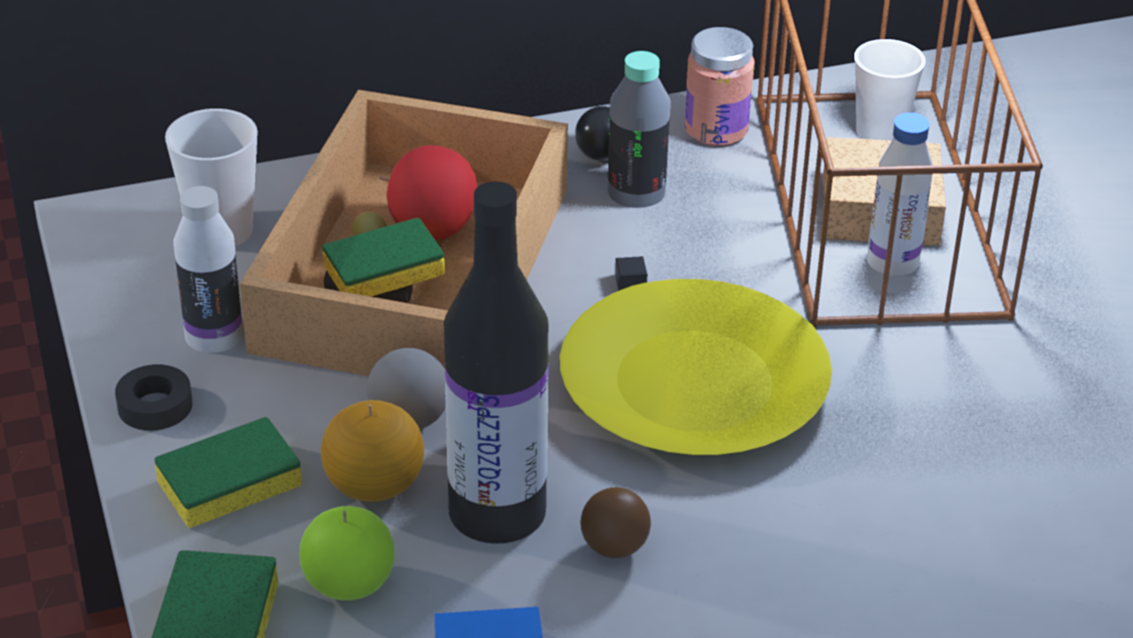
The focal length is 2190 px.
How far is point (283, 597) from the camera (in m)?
1.623
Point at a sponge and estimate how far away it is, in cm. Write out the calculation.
Location: (227, 471)
Endpoints: (166, 494), (290, 447)
Span in pixels = √((290 - 166)² + (494 - 447)²) = 133 px
Actual span ≈ 10.1 cm
Depth = focal length × actual span / span in pixels = 2190 × 10.1 / 133 = 166.3 cm
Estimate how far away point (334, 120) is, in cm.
248.1
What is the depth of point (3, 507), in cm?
298.0
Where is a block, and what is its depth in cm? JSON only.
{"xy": [630, 271], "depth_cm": 190.4}
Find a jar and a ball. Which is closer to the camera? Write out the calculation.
Jar: pixel (719, 86), depth ≈ 204.0 cm
Ball: pixel (410, 384), depth ≈ 172.4 cm
Depths: 172.4 < 204.0
Answer: ball
